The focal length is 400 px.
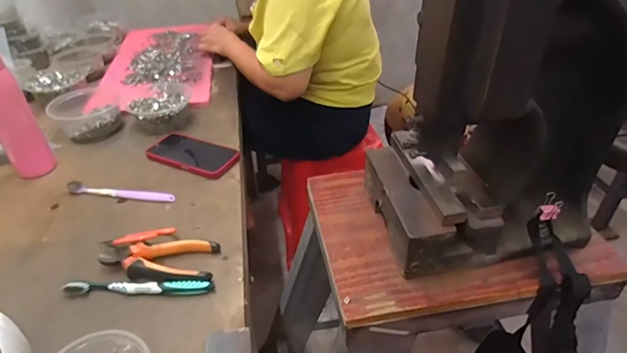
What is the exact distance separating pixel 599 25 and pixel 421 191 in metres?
0.27

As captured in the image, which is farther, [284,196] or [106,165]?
[284,196]

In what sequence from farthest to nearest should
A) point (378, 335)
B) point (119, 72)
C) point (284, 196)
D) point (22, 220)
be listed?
point (284, 196) → point (119, 72) → point (22, 220) → point (378, 335)

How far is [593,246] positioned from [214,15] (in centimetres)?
168.6

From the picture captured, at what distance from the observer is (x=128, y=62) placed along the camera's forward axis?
1.07 meters

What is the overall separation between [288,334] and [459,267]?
24.47 inches

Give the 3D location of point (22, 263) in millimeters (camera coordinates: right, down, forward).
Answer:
(-393, 118, 545)

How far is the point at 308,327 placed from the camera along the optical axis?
1044mm

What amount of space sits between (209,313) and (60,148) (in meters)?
0.51

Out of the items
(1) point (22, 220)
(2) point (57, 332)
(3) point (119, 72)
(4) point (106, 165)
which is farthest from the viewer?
(3) point (119, 72)

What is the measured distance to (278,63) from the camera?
2.917 feet

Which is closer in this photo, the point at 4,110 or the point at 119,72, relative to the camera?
the point at 4,110

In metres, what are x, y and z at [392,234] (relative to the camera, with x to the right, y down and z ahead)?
(0.112, 0.083, 0.572)

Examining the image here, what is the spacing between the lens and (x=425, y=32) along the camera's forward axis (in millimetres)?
499

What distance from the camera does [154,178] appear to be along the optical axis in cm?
68.2

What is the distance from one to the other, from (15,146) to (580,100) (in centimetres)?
85.4

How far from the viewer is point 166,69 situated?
100.1 centimetres

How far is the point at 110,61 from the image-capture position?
1066mm

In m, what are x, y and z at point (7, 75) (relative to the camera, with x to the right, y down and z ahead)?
(-0.473, -0.157, 0.624)

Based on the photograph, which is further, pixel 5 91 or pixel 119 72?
pixel 119 72

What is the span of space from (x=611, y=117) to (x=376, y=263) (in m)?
0.36

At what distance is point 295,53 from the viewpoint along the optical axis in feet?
2.91

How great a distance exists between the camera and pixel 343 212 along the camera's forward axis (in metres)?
0.66
